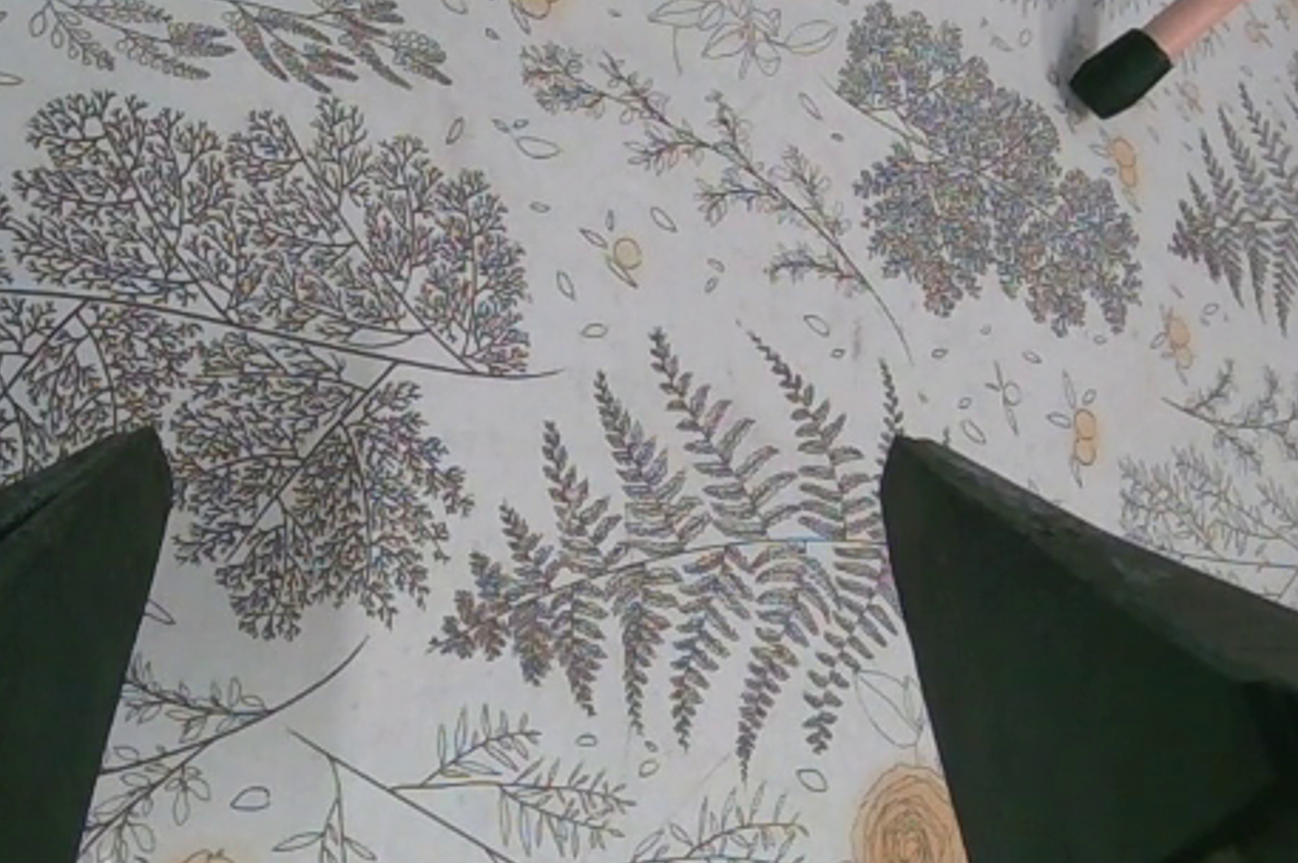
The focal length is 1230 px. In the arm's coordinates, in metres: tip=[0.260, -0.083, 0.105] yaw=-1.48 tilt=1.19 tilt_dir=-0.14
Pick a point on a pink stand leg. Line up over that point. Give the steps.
Pink stand leg: at (1129, 63)
Spot straight below the gripper: (266, 524)
Offset right in the picture ≈ 0.250 m
Offset up in the picture ≈ 0.148 m
Picture right, in the arm's axes = (cos(yaw), sin(yaw)) = (cos(-1.48), sin(-1.48)) = (0.091, -0.996)
Picture up, in the arm's axes = (-sin(yaw), cos(yaw)) = (0.996, 0.091)
Move = offset right * picture right + offset up * picture up = 0.250 * (0.091, -0.996) + 0.148 * (0.996, 0.091) = (0.170, -0.236) m
New position = tip + move = (0.260, -0.083) + (0.170, -0.236) = (0.430, -0.319) m
Length of the move = sqrt(0.170^2 + (-0.236)^2) = 0.291 m
Already lined up (within 0.02 m)? 0.291 >= 0.02, so no
